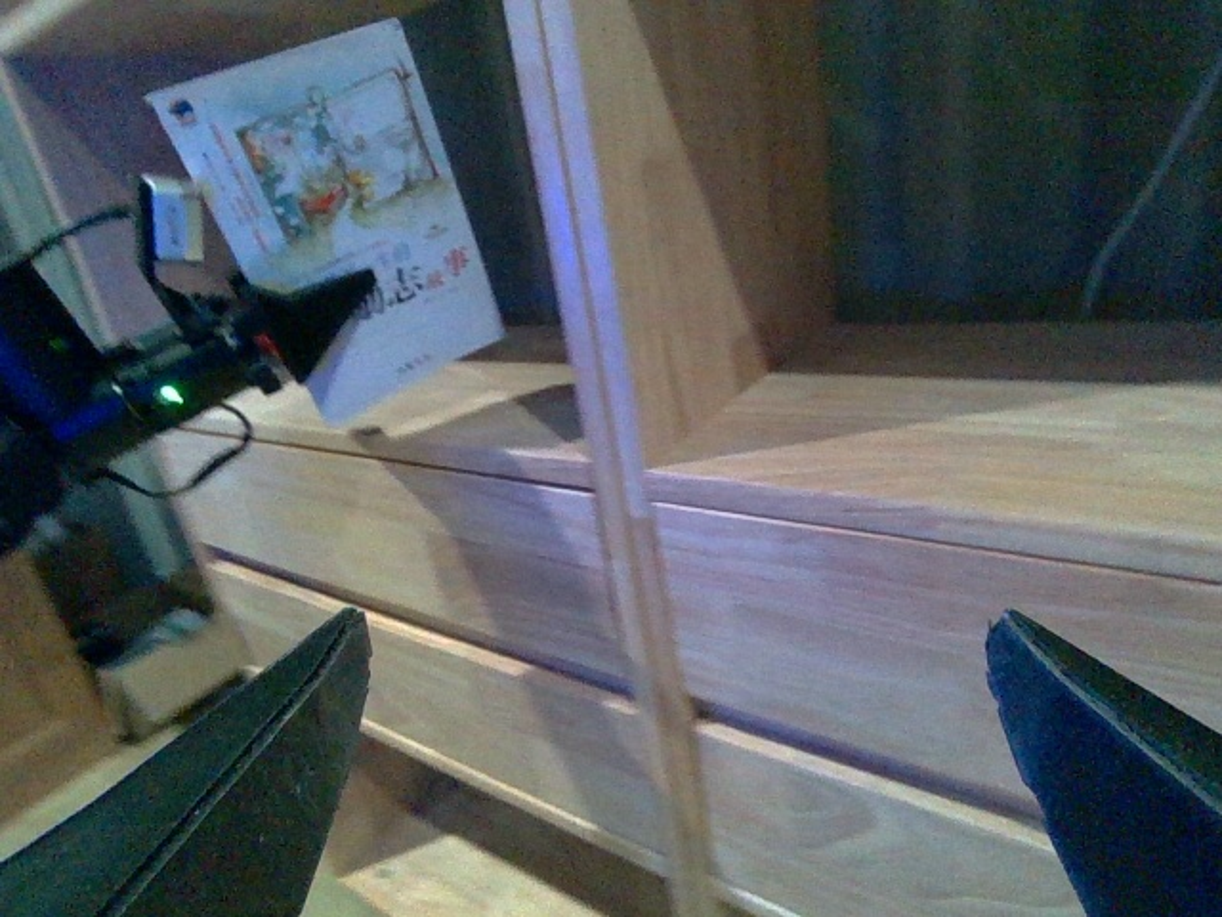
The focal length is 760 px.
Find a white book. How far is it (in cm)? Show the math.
Location: (333, 163)
Opposite edges: (237, 262), (445, 151)
Size in pixels = sqrt((445 - 237)**2 + (262 - 151)**2) = 236 px
Actual size ~ 13.7 cm
Depth = focal length * actual size / size in pixels = 760 * 13.7 / 236 = 44.1 cm
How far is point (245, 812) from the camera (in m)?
0.07
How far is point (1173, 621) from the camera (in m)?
0.30
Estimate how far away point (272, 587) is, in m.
0.76
